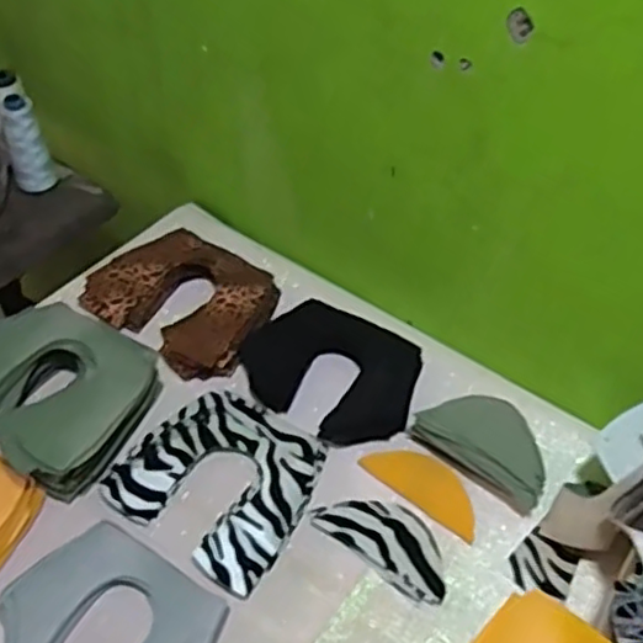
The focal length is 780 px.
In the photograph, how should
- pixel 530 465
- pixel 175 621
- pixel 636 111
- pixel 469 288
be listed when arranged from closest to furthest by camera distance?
1. pixel 636 111
2. pixel 175 621
3. pixel 530 465
4. pixel 469 288

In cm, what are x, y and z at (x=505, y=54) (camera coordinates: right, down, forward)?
(13.2, -19.1, 54.7)

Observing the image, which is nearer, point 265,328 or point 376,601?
point 376,601

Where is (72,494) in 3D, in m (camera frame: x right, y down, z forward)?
(-0.201, 0.139, 0.650)

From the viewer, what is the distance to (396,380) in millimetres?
719

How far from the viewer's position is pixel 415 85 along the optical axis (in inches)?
24.16

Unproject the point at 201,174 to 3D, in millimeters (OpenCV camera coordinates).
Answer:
(-132, -164, 874)

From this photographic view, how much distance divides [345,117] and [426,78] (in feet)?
0.335

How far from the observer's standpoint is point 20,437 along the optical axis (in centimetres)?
64.7

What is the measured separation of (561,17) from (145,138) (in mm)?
527

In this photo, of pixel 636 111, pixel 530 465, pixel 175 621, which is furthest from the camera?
pixel 530 465

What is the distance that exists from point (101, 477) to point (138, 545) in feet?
0.242

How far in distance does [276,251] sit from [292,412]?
0.234 meters

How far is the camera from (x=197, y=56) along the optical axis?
0.760 m

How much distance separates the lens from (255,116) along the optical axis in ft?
2.502

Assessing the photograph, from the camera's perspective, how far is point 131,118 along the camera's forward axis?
0.896 m

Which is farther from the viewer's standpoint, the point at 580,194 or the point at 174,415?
the point at 174,415

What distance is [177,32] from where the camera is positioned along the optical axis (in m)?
0.758

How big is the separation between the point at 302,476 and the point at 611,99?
0.383 m

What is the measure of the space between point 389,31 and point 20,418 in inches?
17.09

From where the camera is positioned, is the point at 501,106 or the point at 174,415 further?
the point at 174,415

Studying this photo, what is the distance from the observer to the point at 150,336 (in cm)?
78.0

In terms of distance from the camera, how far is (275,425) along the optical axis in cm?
69.8
